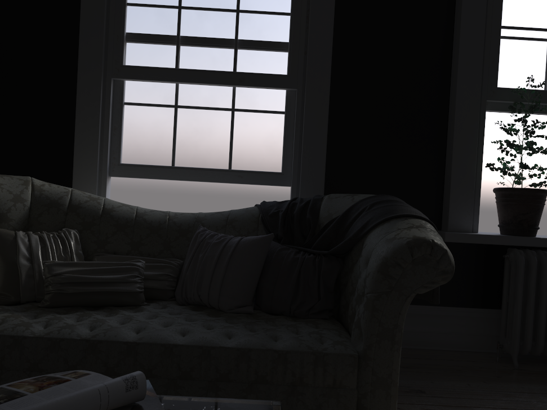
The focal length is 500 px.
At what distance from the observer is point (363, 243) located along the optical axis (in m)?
2.59

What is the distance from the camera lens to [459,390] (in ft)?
9.74

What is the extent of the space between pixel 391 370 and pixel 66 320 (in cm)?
151

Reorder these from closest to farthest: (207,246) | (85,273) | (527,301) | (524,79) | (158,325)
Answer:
(158,325)
(85,273)
(207,246)
(527,301)
(524,79)

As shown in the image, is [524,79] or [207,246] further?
[524,79]

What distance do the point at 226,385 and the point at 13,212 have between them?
66.2 inches

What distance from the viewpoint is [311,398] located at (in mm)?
2156

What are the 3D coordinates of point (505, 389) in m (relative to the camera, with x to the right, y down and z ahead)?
(1.41, 1.12, 3.03)

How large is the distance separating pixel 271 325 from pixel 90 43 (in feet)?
8.14

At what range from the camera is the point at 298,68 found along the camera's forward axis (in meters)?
3.70

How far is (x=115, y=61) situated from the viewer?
12.0 feet

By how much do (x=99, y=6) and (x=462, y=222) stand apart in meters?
3.08

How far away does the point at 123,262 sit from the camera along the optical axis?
9.09 feet

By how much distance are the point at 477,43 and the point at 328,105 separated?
1188 millimetres

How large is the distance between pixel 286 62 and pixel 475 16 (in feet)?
4.66

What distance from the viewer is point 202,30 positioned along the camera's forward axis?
12.2 feet

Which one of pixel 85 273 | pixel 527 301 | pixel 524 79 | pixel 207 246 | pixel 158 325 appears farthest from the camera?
pixel 524 79

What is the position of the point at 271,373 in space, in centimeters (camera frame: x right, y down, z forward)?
(-1, 73, 215)

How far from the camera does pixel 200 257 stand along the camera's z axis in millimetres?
2825

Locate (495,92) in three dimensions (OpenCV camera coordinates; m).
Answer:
(1.65, -0.83, 3.72)

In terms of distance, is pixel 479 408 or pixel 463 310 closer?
pixel 479 408

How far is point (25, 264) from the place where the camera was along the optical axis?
2.65 meters

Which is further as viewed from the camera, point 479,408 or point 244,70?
point 244,70
